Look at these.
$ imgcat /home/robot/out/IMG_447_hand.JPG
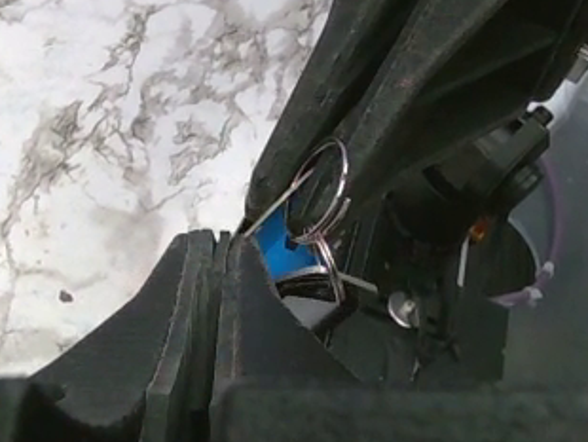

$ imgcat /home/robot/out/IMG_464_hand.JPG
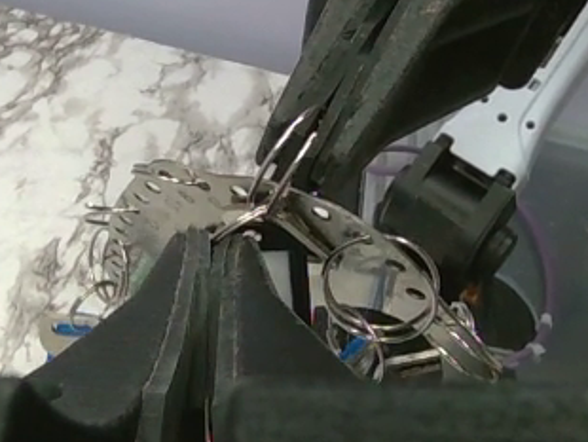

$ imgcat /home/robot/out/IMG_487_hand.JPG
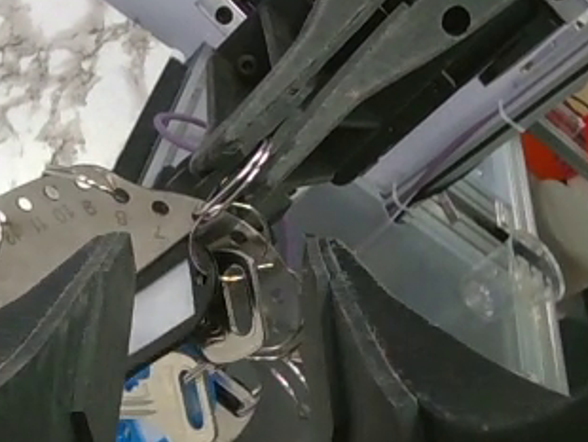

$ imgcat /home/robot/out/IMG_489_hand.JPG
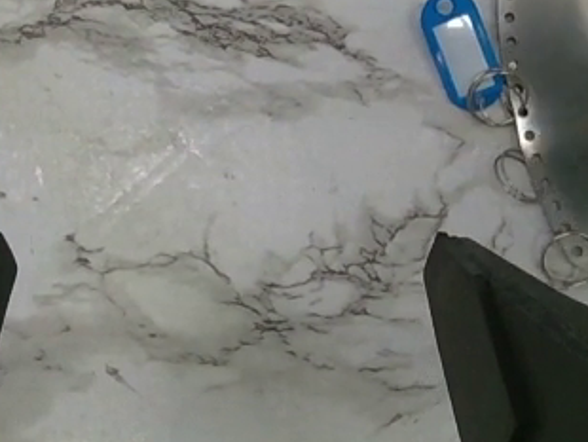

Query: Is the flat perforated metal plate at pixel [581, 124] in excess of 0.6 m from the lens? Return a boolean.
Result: false
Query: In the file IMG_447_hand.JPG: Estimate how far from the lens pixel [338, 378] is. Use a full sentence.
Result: Along the camera's viewing axis, pixel [338, 378] is 0.077 m out.
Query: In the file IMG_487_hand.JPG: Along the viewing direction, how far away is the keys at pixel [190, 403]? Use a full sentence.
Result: Measured from the camera, the keys at pixel [190, 403] are 0.200 m away.
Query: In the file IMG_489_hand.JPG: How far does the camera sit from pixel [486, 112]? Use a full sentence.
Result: The scene depth at pixel [486, 112] is 0.298 m.
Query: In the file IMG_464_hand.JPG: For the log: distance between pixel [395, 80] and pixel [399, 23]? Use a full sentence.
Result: The distance from pixel [395, 80] to pixel [399, 23] is 0.011 m.
